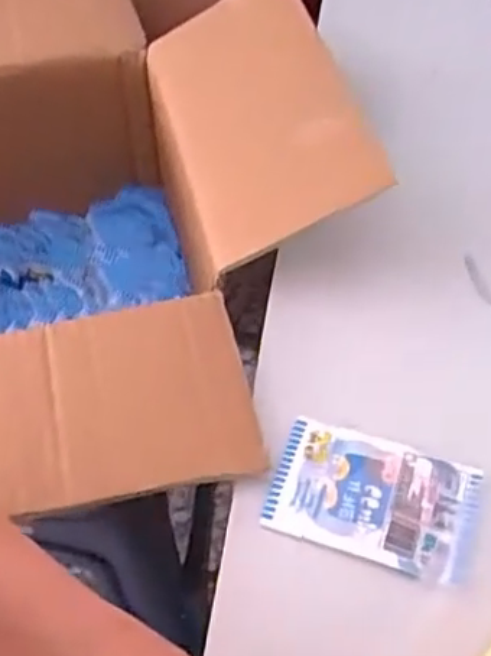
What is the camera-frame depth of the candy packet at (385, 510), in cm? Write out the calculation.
Edges: (274, 468), (474, 533)
Actual size across the view ≈ 10.9 cm
Apparent size = √((474 − 274)² + (533 − 468)²) = 210 px
Focal length ≈ 820 px
Depth = focal length × actual size ÷ apparent size = 820 × 10.9 ÷ 210 = 42.6 cm
